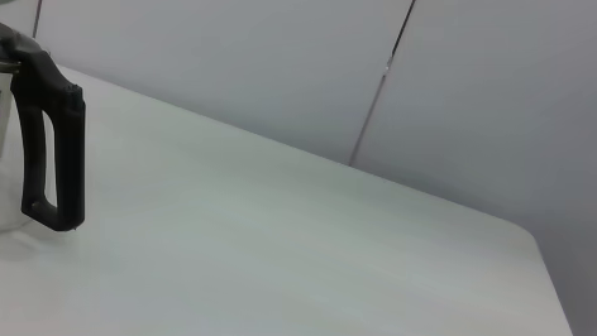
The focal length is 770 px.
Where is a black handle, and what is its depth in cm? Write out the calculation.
Location: (42, 91)
Edge pixels: (44, 53), (59, 230)
Apparent size = sqrt((59 - 44)**2 + (230 - 53)**2) = 178 px
Actual size ~ 10.8 cm
Depth = focal length * actual size / apparent size = 770 * 10.8 / 178 = 46.7 cm
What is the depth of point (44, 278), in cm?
46.9
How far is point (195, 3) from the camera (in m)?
0.833
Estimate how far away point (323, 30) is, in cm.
81.6
